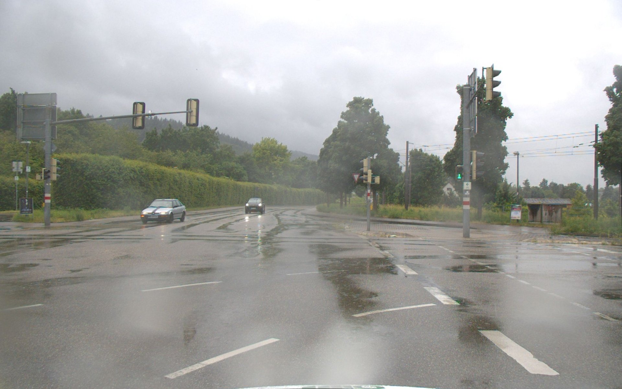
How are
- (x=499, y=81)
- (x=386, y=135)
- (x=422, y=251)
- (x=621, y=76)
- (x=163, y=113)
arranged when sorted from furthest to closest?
(x=386, y=135) > (x=621, y=76) > (x=163, y=113) > (x=499, y=81) > (x=422, y=251)

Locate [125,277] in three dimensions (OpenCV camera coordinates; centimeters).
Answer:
(-357, 154, 980)

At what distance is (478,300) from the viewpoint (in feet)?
25.9

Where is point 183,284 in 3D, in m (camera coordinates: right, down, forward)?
(-2.27, 1.52, 8.96)

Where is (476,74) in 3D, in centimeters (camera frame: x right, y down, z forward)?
(663, -458, 2161)

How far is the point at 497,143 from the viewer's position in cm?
3430

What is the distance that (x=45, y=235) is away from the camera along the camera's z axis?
27.6 m

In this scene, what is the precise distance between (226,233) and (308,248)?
23.3 feet

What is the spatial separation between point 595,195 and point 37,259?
38.1 metres

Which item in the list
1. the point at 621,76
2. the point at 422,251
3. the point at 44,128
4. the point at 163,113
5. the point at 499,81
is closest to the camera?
the point at 422,251

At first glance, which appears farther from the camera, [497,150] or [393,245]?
[497,150]

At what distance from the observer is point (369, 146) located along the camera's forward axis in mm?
42290

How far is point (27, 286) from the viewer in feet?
29.1

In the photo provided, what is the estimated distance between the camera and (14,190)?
42.8 m

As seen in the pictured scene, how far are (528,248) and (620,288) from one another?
7.89 m

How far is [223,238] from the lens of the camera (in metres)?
18.9

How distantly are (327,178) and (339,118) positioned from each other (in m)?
9.82

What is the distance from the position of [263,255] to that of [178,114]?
15.1 m

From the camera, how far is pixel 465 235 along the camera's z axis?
21600 mm

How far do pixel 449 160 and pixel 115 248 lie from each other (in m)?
26.1

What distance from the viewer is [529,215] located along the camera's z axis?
1345 inches

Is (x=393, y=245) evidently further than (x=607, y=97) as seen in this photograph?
No
